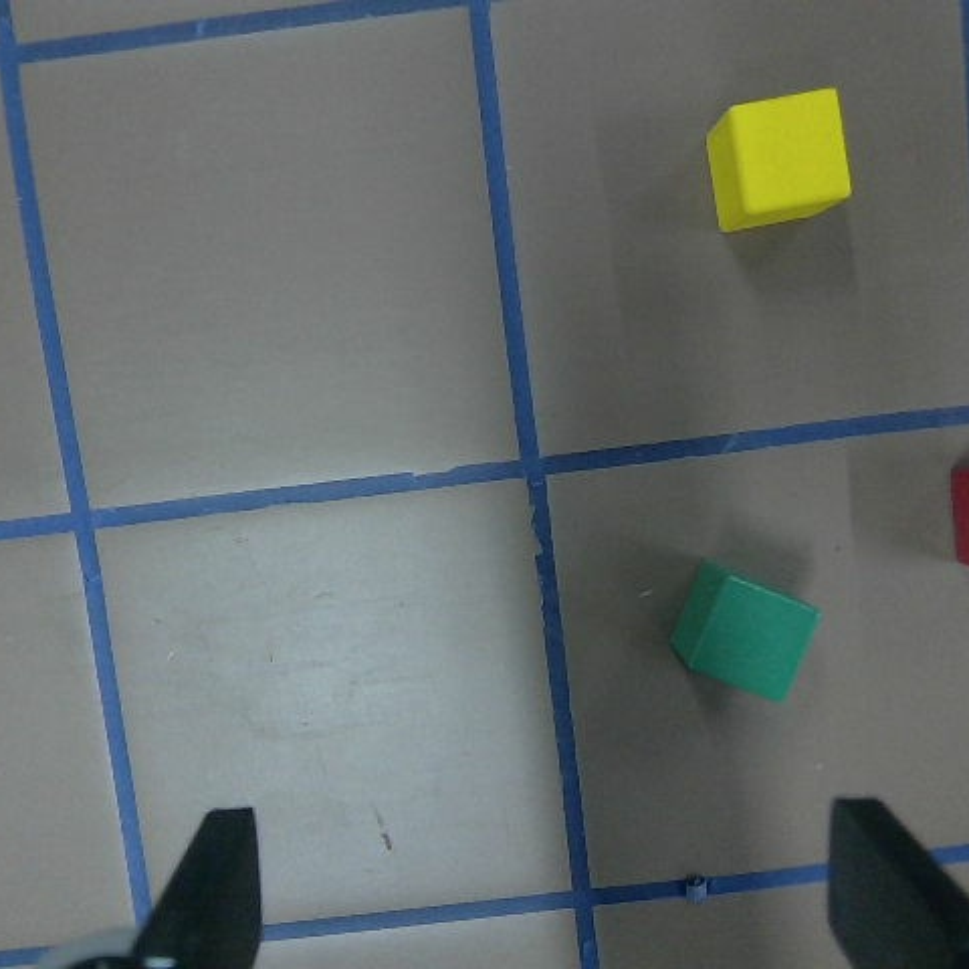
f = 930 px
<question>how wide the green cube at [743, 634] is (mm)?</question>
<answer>approximately 61 millimeters</answer>
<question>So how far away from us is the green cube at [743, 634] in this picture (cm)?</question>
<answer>approximately 45.5 centimeters</answer>
